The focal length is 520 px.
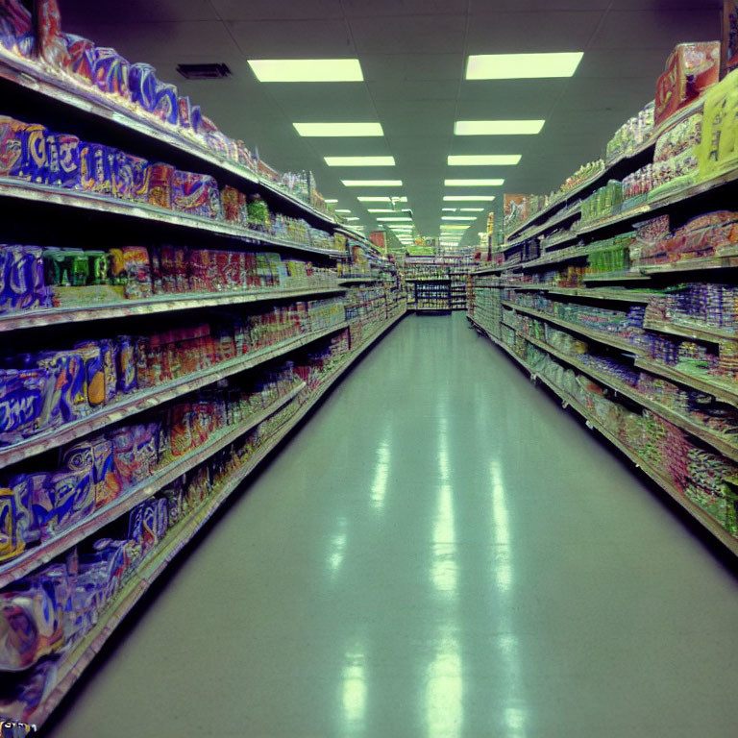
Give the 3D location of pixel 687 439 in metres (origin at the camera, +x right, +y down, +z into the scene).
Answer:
(1.54, 0.34, 2.50)

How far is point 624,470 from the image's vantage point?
10.8 ft

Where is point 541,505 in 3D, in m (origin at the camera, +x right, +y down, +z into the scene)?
(0.93, 0.74, 2.78)

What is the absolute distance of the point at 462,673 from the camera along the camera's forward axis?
161 centimetres

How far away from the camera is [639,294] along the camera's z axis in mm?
3016

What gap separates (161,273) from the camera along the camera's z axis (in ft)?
7.67

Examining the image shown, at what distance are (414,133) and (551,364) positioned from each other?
410cm

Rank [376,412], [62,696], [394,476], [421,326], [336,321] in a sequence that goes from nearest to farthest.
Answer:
[62,696] < [394,476] < [376,412] < [336,321] < [421,326]

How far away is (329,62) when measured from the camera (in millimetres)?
5199

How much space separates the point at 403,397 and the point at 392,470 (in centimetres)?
219

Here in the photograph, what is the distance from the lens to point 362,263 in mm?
9234

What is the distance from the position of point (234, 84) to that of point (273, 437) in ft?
13.8

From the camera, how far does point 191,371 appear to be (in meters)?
2.51

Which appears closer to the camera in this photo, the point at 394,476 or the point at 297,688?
the point at 297,688

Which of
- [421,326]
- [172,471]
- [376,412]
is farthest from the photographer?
[421,326]

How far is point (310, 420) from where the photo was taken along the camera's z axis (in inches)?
186

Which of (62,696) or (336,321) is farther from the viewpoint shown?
(336,321)

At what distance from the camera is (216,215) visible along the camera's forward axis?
2.68 m

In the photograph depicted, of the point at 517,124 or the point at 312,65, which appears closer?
the point at 312,65

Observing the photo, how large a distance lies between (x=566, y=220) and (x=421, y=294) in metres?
14.0

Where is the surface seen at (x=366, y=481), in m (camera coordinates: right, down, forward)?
(-0.02, 0.71, 3.22)

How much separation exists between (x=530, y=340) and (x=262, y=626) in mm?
5191

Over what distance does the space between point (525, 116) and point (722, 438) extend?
593 cm
